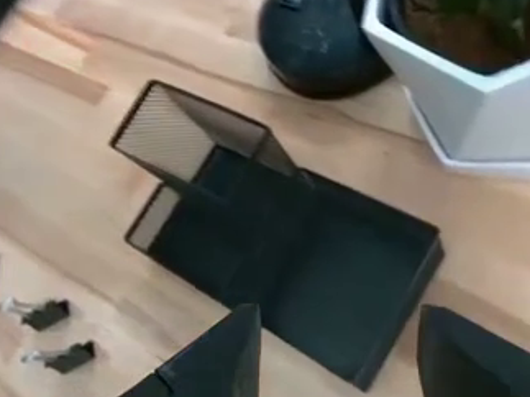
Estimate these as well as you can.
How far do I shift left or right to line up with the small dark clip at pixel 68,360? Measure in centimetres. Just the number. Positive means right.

-18.5

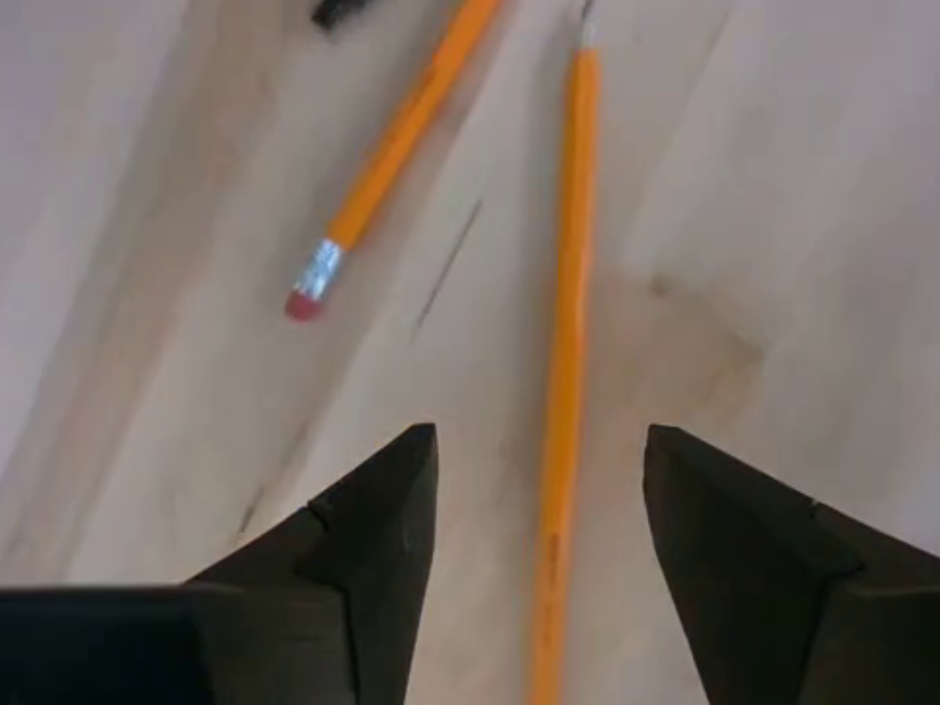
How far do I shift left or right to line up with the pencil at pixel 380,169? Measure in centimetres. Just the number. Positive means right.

-3.6

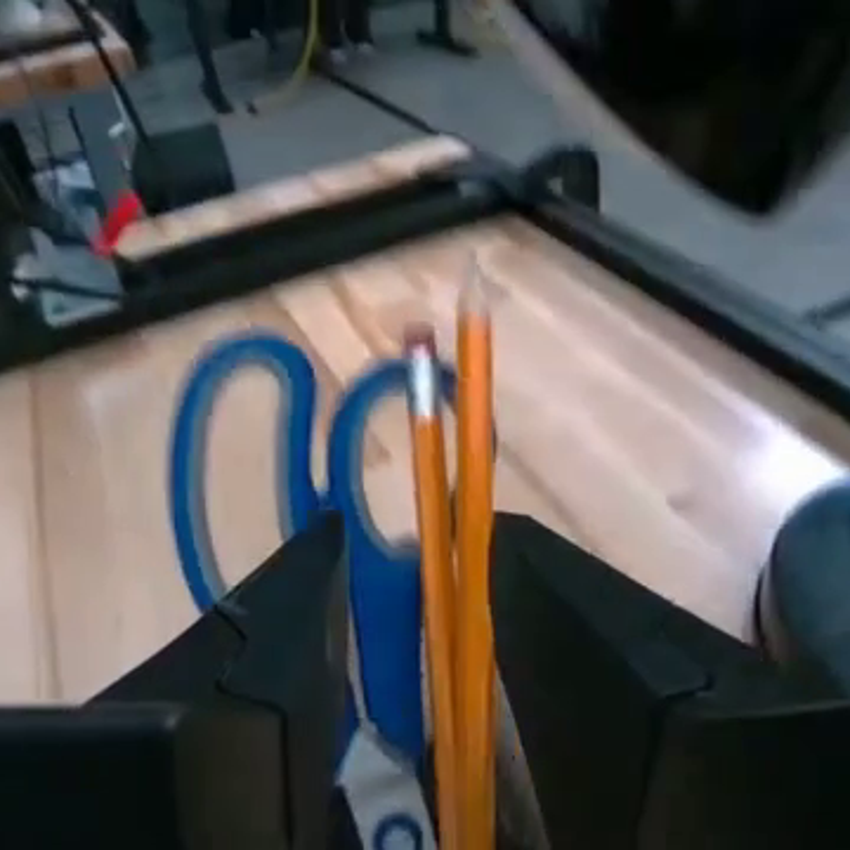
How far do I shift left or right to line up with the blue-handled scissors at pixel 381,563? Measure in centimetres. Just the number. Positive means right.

-0.6

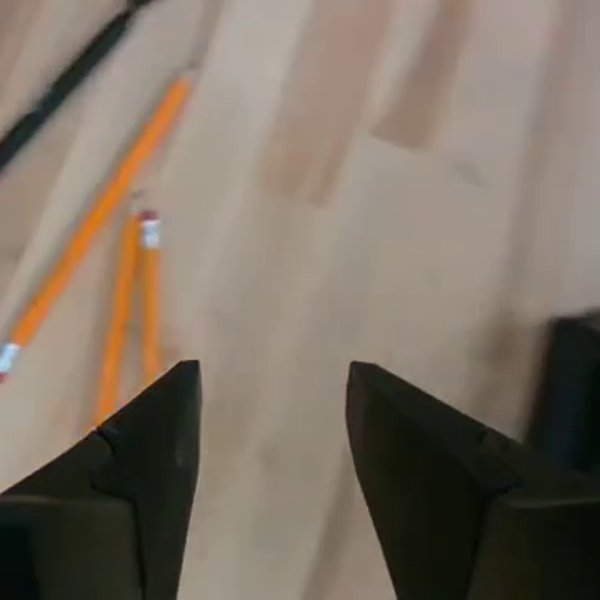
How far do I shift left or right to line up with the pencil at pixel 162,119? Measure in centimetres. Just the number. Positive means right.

-4.6

